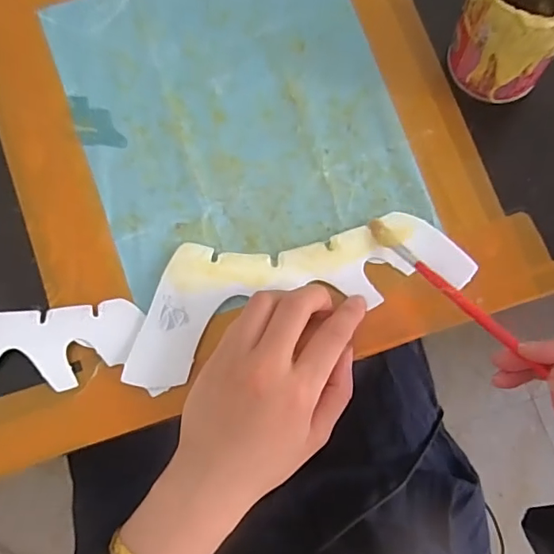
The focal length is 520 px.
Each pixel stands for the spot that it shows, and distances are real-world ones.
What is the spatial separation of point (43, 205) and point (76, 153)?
4.2cm

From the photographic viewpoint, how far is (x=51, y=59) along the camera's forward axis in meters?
0.389

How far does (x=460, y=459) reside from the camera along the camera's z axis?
1.623 ft

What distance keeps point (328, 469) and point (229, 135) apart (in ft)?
1.027

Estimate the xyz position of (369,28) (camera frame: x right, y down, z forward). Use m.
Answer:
(0.064, -0.168, 0.383)

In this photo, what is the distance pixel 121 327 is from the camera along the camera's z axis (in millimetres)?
327

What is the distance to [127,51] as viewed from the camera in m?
0.387

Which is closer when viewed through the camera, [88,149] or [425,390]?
[88,149]

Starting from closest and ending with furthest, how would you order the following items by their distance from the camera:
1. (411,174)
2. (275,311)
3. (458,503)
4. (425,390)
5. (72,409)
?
(275,311), (72,409), (411,174), (458,503), (425,390)

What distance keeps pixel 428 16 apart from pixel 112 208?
25.4 centimetres

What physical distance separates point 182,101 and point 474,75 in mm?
192

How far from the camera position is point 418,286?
0.333 metres

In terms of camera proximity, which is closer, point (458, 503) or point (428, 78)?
point (428, 78)

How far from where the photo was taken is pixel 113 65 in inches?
15.13

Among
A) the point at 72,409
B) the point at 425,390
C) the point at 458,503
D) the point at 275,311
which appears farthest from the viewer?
the point at 425,390

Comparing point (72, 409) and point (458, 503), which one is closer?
point (72, 409)

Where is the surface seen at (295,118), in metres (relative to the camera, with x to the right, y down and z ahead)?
(0.013, -0.103, 0.363)

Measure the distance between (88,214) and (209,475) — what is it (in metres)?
0.187

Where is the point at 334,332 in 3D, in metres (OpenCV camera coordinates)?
(0.032, 0.032, 0.287)

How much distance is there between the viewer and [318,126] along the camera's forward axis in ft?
1.189

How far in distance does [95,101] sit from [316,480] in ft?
1.205

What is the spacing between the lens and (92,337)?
1.065ft

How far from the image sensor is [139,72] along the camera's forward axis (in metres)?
0.382
